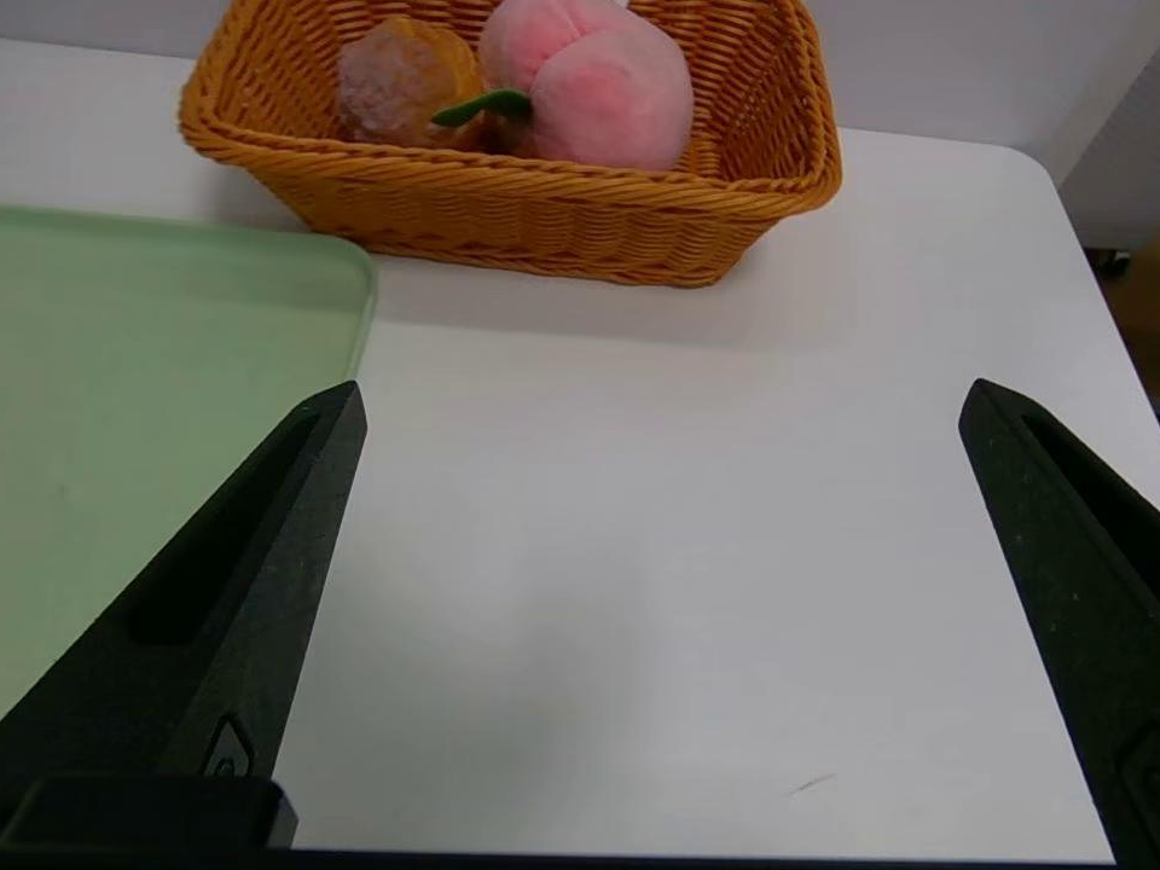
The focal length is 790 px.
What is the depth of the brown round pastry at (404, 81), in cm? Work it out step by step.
Real size ≈ 7.0 cm
Edge pixels: (340, 78), (484, 85)
Size in the image = √((484 − 340)² + (85 − 78)²) = 144 px
Distance = focal length × real size / size in the image = 790 × 7.0 / 144 = 38.4 cm
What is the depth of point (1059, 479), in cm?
10.1
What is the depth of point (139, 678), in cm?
7.3
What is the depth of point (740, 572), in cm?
33.3
